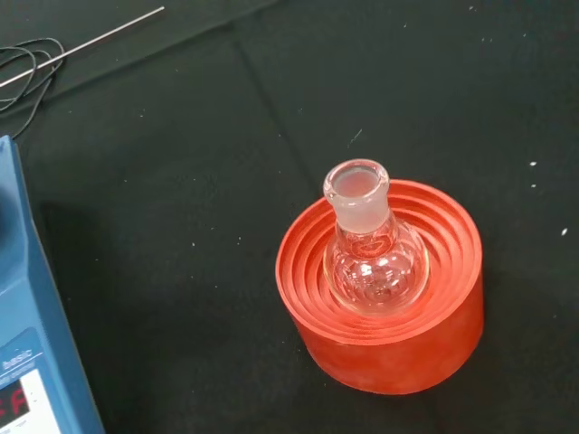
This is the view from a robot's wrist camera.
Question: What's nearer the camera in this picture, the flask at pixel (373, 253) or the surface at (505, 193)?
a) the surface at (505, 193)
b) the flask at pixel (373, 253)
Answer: b

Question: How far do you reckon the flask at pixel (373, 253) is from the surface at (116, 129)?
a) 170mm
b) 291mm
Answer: b

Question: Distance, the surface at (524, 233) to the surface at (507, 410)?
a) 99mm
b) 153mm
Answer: a

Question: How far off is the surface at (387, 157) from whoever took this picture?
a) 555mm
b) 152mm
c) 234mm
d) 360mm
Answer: d

